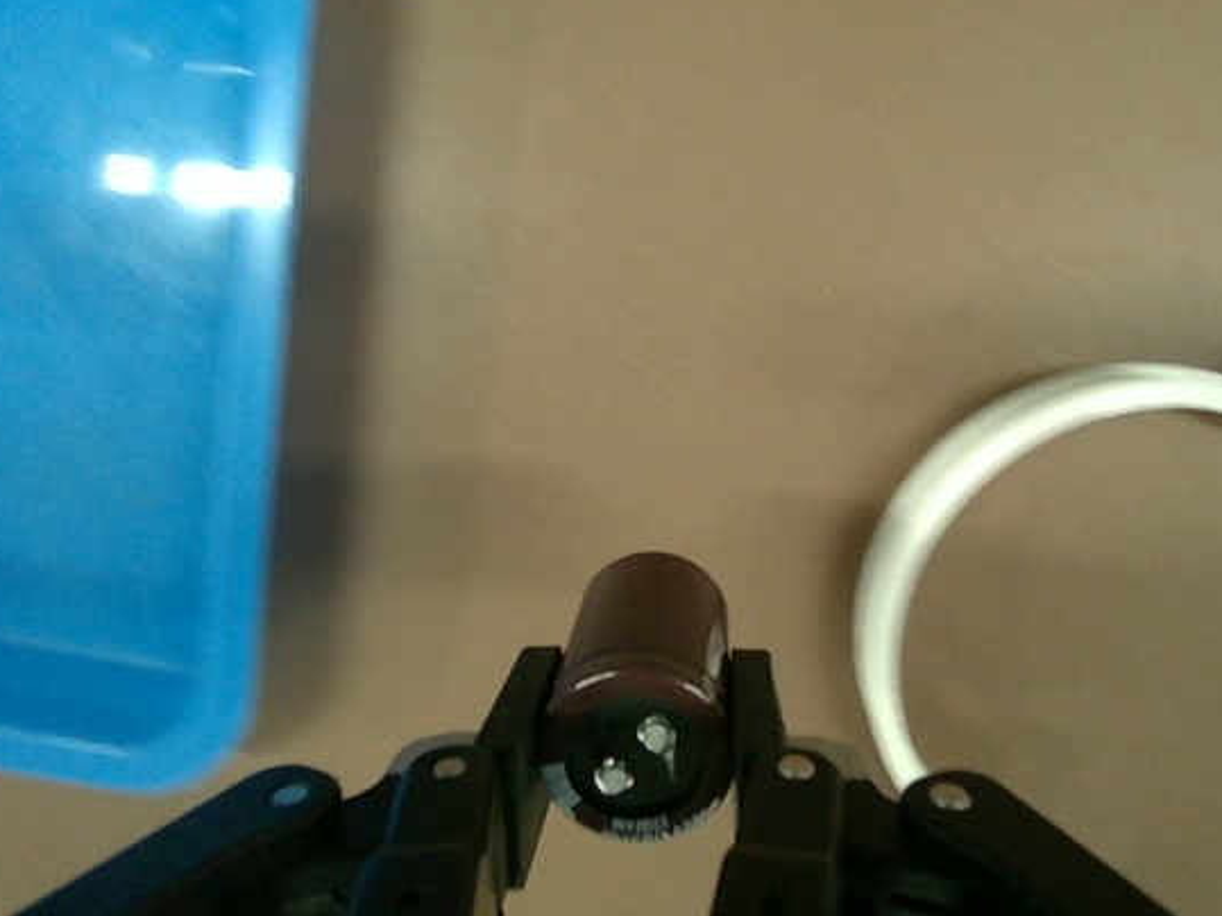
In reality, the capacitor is 0.026 meters wide.
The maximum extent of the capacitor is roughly 0.048 meters.
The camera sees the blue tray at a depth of 0.266 meters.
